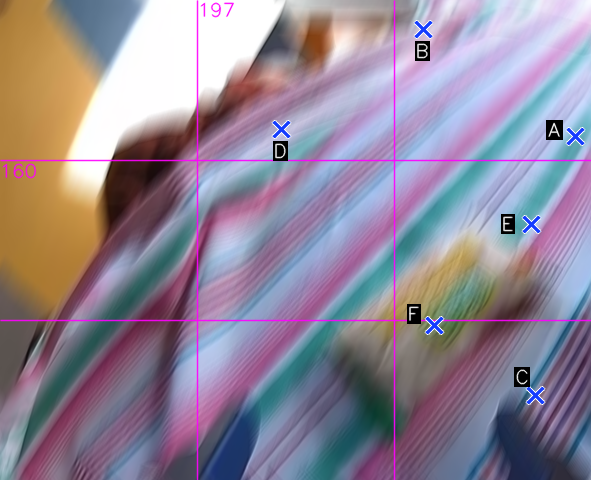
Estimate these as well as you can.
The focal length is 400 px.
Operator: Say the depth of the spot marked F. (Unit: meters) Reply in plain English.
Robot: It's roughly 0.153 metres from the lens.
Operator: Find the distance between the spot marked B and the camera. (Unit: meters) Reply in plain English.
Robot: Looks like 0.430 metres.
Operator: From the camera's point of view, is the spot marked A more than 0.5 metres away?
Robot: no
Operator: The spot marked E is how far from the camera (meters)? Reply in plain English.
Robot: 0.192 metres, roughly.
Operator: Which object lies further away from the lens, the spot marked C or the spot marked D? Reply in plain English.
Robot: The spot marked D is deeper.
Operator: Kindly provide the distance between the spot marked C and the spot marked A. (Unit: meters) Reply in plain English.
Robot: Close to 0.191 metres.
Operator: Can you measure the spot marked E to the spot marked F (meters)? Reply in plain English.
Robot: Somewhere around 0.094 metres.
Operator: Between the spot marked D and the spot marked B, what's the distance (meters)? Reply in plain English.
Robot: Close to 0.272 metres.
